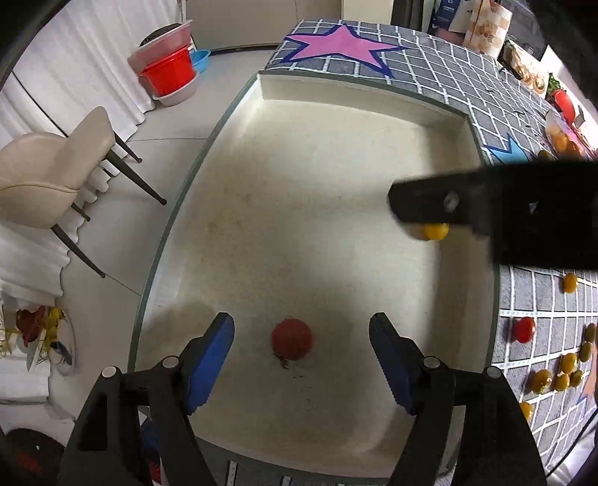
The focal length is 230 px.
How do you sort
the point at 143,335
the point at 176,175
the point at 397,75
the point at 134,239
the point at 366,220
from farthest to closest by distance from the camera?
the point at 176,175 > the point at 134,239 > the point at 397,75 > the point at 366,220 > the point at 143,335

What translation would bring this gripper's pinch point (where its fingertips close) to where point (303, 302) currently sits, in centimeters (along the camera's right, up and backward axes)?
(0.2, 0.6, -0.6)

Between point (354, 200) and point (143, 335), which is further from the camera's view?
point (354, 200)

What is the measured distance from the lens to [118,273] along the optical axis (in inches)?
29.73

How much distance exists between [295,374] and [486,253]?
0.487 feet

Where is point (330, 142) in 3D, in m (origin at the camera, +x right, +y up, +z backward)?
(0.024, 0.092, -0.174)

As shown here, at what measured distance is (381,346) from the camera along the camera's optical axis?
9.4 centimetres

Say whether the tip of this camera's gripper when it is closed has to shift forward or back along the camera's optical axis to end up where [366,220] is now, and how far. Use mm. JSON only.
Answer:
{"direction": "forward", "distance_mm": 20}

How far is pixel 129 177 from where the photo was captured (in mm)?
607

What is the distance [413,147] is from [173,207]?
0.639ft

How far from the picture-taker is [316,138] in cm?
17.6

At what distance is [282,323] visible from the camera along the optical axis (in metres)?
0.121

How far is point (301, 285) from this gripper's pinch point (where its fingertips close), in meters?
0.019

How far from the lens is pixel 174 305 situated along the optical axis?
139 mm

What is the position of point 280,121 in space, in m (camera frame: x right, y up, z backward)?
(-0.019, 0.122, -0.186)

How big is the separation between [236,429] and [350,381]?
8.1 cm

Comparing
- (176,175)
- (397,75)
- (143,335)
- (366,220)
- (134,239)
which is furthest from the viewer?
(176,175)

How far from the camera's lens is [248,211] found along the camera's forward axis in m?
0.157

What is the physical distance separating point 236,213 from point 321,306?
0.086 metres

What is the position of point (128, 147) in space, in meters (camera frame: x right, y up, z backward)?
(-0.866, 0.536, -0.819)

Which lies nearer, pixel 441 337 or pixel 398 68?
pixel 441 337

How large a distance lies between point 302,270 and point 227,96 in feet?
4.336

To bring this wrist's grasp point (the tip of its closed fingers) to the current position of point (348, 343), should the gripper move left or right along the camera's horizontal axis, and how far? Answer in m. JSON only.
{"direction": "right", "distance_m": 0.028}

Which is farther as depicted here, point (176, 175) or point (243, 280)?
point (176, 175)

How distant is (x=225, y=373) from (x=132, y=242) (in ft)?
3.129

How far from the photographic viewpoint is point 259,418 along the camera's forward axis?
0.383 feet

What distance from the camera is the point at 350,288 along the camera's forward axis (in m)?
0.138
